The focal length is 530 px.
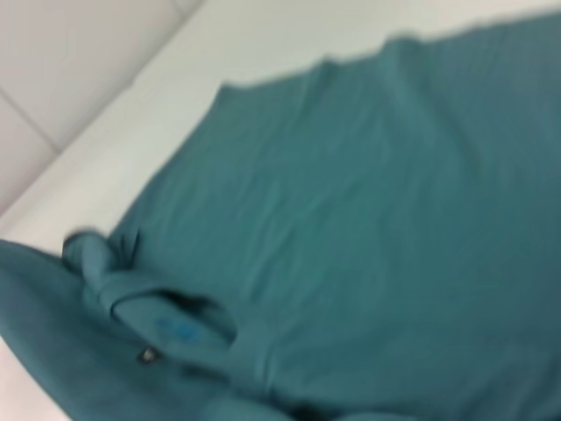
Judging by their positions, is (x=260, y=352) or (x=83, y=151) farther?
(x=83, y=151)

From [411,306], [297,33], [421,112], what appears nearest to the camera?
[411,306]

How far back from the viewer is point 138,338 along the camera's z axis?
429 mm

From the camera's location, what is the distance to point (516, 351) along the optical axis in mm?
271

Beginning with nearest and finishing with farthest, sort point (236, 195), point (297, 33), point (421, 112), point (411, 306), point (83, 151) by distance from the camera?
point (411, 306) < point (421, 112) < point (236, 195) < point (297, 33) < point (83, 151)

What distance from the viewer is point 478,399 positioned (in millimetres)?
266

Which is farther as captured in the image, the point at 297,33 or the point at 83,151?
the point at 83,151

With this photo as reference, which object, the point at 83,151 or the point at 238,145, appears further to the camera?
the point at 83,151

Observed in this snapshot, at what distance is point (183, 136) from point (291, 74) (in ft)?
0.561

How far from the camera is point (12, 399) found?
1.575 ft

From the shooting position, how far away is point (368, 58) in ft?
1.859

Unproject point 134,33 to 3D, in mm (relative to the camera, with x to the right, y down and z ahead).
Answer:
(-301, -357, 1067)

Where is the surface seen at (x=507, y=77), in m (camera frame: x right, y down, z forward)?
(0.170, -0.103, 0.410)

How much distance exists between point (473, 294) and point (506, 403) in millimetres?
63

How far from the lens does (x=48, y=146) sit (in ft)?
3.241

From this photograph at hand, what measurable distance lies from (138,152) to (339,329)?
534 millimetres

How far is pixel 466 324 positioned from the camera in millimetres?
294

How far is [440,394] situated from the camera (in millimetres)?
275

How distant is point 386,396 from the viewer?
0.946 ft

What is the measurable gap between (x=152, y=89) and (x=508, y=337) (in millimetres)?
824

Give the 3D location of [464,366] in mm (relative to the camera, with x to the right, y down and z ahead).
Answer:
(93, 80, 278)

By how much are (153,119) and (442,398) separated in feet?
2.221

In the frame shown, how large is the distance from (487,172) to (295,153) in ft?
0.677
